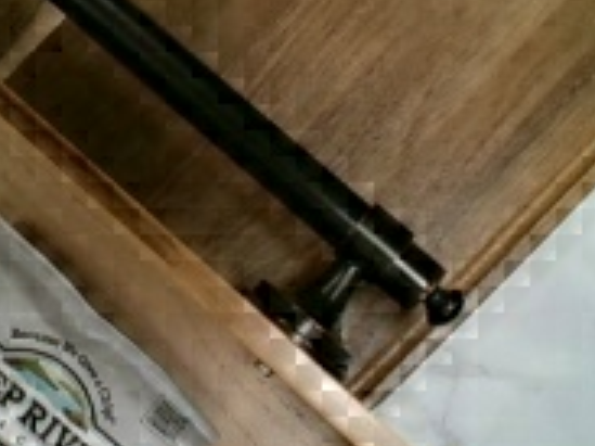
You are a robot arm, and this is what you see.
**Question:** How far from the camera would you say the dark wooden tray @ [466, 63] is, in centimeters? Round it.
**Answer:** 46

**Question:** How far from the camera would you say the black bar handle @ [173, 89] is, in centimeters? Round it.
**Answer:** 38

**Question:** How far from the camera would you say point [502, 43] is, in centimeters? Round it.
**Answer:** 46

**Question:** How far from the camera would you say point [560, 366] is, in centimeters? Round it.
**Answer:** 45

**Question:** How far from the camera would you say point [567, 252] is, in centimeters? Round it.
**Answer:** 46

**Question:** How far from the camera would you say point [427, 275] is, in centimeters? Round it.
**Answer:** 38

